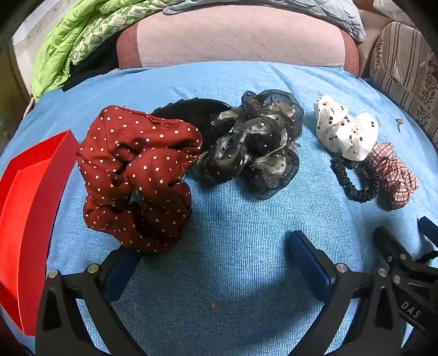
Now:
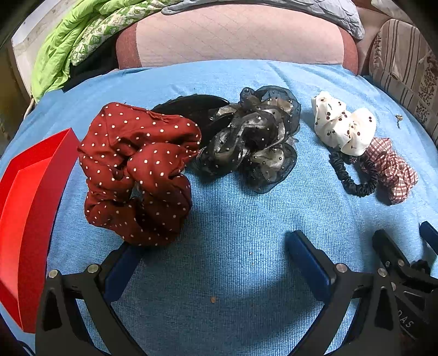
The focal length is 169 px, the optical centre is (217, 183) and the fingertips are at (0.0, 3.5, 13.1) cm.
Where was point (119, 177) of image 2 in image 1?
[118, 183]
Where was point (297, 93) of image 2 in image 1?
[299, 96]
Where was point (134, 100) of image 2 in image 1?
[133, 101]
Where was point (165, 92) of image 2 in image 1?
[165, 94]
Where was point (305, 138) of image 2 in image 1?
[306, 143]
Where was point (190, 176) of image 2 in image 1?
[190, 181]
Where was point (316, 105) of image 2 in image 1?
[319, 109]
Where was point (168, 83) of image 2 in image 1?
[169, 84]
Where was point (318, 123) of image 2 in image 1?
[320, 128]
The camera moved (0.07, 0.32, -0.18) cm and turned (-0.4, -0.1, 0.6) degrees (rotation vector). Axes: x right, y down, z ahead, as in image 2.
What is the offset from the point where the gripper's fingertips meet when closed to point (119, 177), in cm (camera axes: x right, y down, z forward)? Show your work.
In image 1: (118, 183)
Lens distortion: too large to triangulate
Depth by eye ≈ 8.2 cm
Right of the camera ≈ -5.4 cm
Down from the camera ≈ -0.3 cm
From the fingertips = (right, down, depth) - fingertips = (-5.4, -0.3, 8.2) - (0.0, 3.5, 13.1) = (-5.4, -3.8, -4.9) cm
Would the fingertips close on that exact spot? no
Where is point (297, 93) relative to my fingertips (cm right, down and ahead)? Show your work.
In image 1: (299, 96)
Lens distortion: too large to triangulate
Depth by eye ≈ 21.1 cm
Right of the camera ≈ 12.3 cm
Down from the camera ≈ -13.8 cm
From the fingertips = (right, down, depth) - fingertips = (12.3, -13.8, 21.1) - (0.0, 3.5, 13.1) = (12.3, -17.3, 8.0) cm
Would the fingertips close on that exact spot? no
